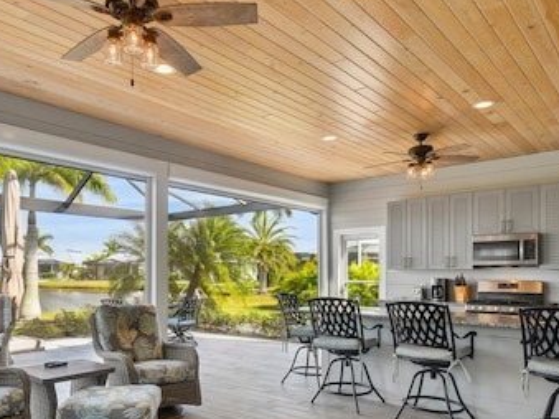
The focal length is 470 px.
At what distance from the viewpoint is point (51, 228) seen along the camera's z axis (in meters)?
5.51

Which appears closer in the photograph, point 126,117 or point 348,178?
point 126,117

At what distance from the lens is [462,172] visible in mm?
7203

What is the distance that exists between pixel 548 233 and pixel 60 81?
5.71 m

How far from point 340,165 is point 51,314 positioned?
4.41 m

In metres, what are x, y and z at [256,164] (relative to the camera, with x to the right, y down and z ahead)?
(-0.36, -0.63, 6.91)

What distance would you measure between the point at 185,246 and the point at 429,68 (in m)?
6.83

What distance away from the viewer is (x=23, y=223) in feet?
17.4

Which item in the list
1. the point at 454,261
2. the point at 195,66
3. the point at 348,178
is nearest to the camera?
the point at 195,66

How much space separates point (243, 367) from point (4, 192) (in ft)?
12.1

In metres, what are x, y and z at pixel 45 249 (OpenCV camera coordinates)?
(-2.83, 0.49, 5.46)

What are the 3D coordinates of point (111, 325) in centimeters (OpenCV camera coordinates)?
(-154, 106, 411)

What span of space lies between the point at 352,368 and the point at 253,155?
311 cm

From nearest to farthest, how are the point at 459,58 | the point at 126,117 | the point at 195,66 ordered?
1. the point at 195,66
2. the point at 459,58
3. the point at 126,117

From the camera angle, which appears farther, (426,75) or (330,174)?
(330,174)

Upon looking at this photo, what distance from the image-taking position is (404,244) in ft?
23.7

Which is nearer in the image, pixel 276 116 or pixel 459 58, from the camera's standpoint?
pixel 459 58

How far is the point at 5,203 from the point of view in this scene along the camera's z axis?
5.05 metres

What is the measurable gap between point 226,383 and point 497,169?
4703mm

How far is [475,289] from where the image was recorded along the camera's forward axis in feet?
22.1

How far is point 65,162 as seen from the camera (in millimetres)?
4587

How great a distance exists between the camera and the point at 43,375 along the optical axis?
3269 mm

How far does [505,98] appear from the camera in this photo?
177 inches
